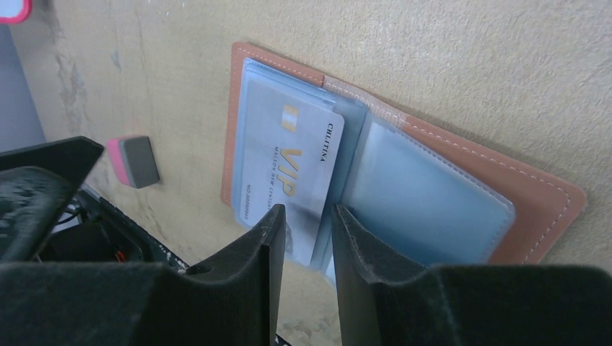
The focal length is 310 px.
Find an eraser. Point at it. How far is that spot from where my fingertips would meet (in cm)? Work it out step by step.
Where the fingertips would meet: pixel (308, 210), depth: about 15.0 cm
Eraser: pixel (130, 151), depth: about 26.0 cm
Ahead = object depth - fingertip depth = 26.0 - 15.0 = 11.0 cm
Right of the fingertips: about -14.9 cm
Down from the fingertips: about -3.7 cm
Total distance = sqrt(ahead^2 + right^2 + down^2) = sqrt(11.0^2 + (-14.9)^2 + (-3.7)^2) = 18.9 cm
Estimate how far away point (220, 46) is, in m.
0.18
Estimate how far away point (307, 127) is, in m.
0.14
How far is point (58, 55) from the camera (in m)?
0.35
